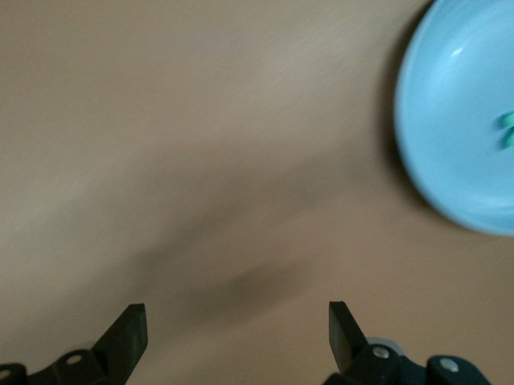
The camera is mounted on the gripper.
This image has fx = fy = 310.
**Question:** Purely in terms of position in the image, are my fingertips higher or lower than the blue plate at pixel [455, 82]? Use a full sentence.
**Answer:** In the image, the fingertips appear lower than the blue plate at pixel [455, 82].

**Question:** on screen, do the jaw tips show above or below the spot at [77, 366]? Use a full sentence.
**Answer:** The jaw tips appear above the spot at [77, 366] in the image.

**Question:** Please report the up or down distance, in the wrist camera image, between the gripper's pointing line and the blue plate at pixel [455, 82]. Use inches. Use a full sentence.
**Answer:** The vertical component of the blue plate's offset from the gripper axis, in the wrist image, is 5.3 inches up.

